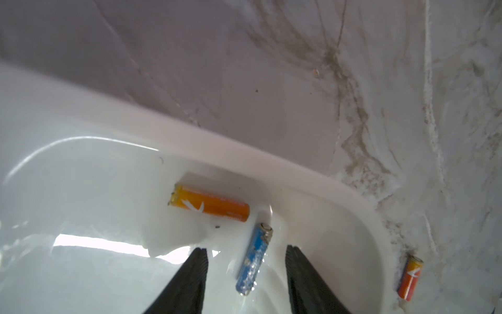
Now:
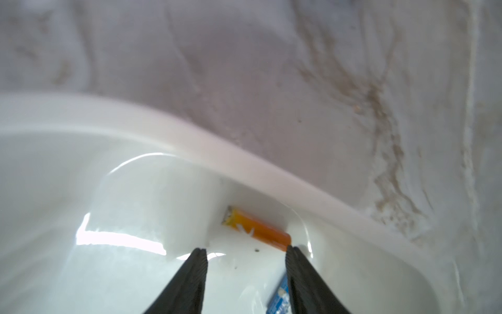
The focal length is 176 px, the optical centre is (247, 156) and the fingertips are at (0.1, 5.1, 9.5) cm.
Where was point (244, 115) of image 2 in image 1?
[194, 88]
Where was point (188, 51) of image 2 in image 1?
[117, 21]
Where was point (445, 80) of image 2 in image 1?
[402, 37]
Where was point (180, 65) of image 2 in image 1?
[111, 37]
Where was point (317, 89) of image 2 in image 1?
[271, 54]
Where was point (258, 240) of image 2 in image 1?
[211, 214]
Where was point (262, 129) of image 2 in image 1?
[217, 102]
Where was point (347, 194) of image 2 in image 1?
[315, 162]
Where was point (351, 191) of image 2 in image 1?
[318, 158]
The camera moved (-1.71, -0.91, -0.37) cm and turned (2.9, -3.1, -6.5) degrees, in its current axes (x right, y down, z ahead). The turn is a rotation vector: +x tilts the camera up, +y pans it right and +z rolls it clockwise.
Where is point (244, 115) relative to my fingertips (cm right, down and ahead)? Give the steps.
Match in image 1: (194, 88)
Lens distortion: small
With the camera's turn undone = (194, 88) rotated by (-2.9, 3.1, 6.5) degrees = (212, 94)
Parallax in x = 212 − 244 = -32 px
Pixels from centre = 212 − 247 = -35 px
Depth = (focal length × move right − pixels from centre × move ahead) ÷ parallax = (176 × (-1.71) − (-35) × (-0.37)) ÷ (-32) = (-300.96 − 12.95) ÷ (-32) = -313.91 ÷ (-32) = 9.8 cm
Right of the camera ≈ -0.2 cm
Down from the camera ≈ -2.1 cm
Offset = (right, down, depth) − fingertips = (-0.2, -2.1, 9.8) − (0.1, 5.1, 9.5) = (-0.3, -7.2, 0.3) cm
Between the fingers? no
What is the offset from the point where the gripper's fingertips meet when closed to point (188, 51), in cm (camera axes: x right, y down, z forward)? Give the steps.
Match in image 1: (117, 21)
Lens distortion: small
With the camera's turn undone = (117, 21) rotated by (-2.9, 3.1, 6.5) degrees = (150, 27)
Parallax in x = 150 − 188 = -38 px
Pixels from centre = 150 − 247 = -97 px
Depth = (focal length × move right − pixels from centre × move ahead) ÷ parallax = (176 × (-1.71) − (-97) × (-0.37)) ÷ (-38) = (-300.96 − 35.89) ÷ (-38) = -336.85 ÷ (-38) = 8.9 cm
Right of the camera ≈ -3.0 cm
Down from the camera ≈ -4.9 cm
Offset = (right, down, depth) − fingertips = (-3.0, -4.9, 8.9) − (0.1, 5.1, 9.5) = (-3.1, -10.0, -0.6) cm
Between the fingers? no
